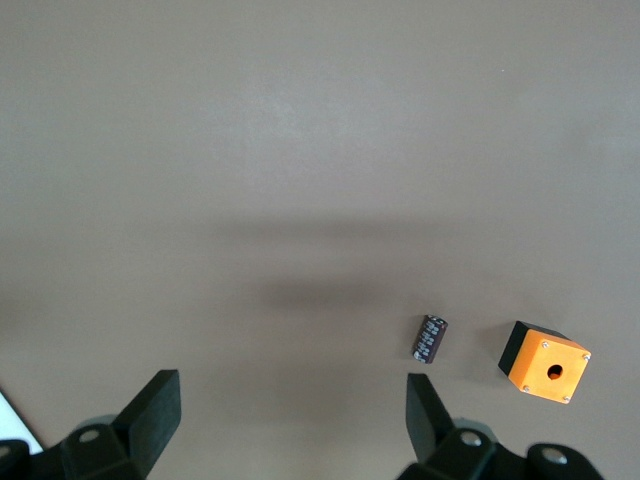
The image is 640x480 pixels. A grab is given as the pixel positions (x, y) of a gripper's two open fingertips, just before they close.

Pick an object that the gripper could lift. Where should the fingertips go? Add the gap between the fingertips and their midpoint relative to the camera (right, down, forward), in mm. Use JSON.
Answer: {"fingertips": [[403, 330], [451, 341]], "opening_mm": 71, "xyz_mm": [149, 134, 546]}

